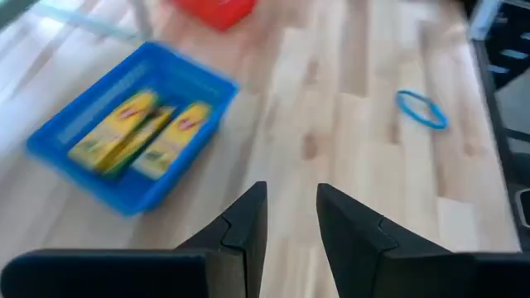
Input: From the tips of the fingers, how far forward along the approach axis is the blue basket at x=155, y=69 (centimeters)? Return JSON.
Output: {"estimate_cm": 20.1}
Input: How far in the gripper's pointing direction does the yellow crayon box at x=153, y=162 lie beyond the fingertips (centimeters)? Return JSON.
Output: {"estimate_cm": 14.2}
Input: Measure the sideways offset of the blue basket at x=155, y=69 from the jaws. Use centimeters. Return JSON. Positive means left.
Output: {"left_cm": 13.0}
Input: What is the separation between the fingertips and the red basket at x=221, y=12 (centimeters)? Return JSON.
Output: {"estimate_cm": 32.8}
